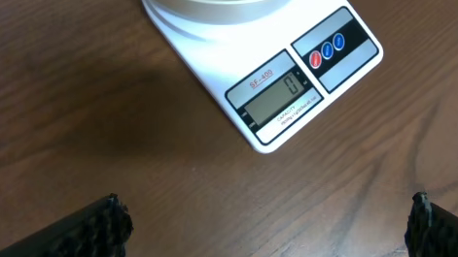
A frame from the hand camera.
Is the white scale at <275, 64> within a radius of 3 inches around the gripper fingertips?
Nope.
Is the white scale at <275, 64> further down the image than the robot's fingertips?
Nope.
